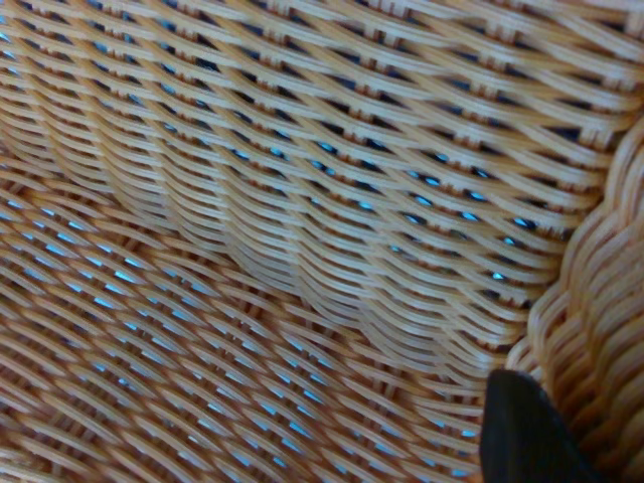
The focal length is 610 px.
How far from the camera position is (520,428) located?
10.0 centimetres

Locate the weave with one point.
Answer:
(252, 252)
